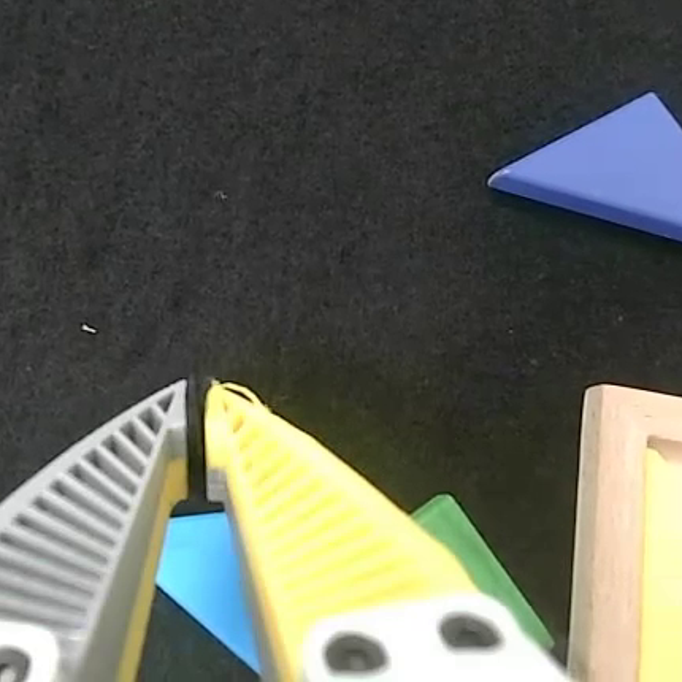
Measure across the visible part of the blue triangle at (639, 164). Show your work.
Real size ≈ 3.2 cm
Edge pixels: (622, 226), (658, 98)
Apparent size = √((658 − 622)² + (226 − 98)²) = 133 px
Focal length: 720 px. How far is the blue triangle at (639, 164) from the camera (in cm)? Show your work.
Distance = focal length × real size ÷ apparent size = 720 × 3.2 ÷ 133 = 17.3 cm
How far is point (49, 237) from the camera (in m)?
0.170
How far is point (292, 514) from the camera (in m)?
0.101
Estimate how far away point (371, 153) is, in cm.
17.9
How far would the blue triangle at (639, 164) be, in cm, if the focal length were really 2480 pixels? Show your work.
Distance = focal length × real size ÷ apparent size = 2480 × 3.2 ÷ 133 = 59.7 cm
